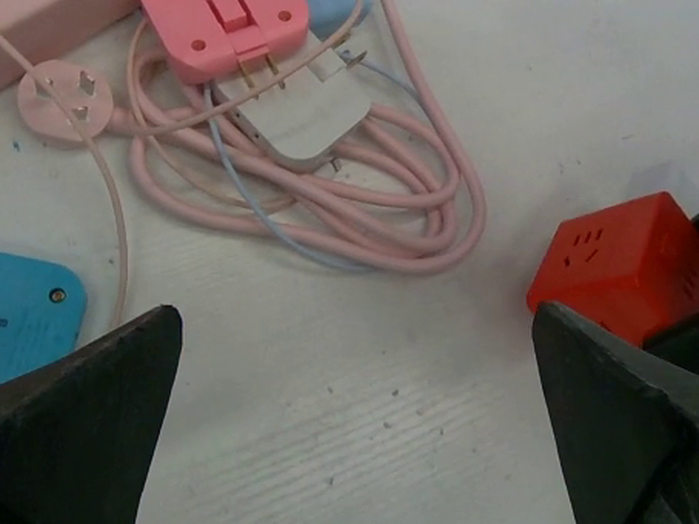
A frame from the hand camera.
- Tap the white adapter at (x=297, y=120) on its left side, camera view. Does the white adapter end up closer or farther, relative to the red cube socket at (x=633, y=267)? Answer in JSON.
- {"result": "closer"}
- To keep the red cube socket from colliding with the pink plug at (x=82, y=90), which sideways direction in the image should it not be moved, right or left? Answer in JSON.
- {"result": "left"}
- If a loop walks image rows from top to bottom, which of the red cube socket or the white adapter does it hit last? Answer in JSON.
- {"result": "the red cube socket"}
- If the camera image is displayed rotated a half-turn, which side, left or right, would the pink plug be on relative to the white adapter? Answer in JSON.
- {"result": "right"}
